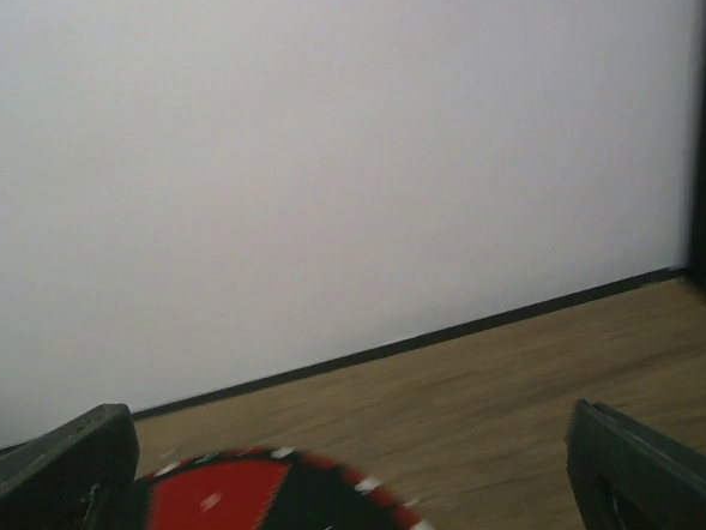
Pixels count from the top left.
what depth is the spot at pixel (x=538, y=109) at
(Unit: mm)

It's roughly 406 mm from the lens.

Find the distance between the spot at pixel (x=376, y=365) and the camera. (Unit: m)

Estimated at 0.498 m.

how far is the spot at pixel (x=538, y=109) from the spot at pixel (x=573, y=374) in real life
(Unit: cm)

About 23.3 cm.

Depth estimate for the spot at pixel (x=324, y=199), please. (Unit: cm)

Maybe 43.8 cm.

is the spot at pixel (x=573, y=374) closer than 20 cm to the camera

no

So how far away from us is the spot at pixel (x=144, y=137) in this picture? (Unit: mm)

Around 395 mm.

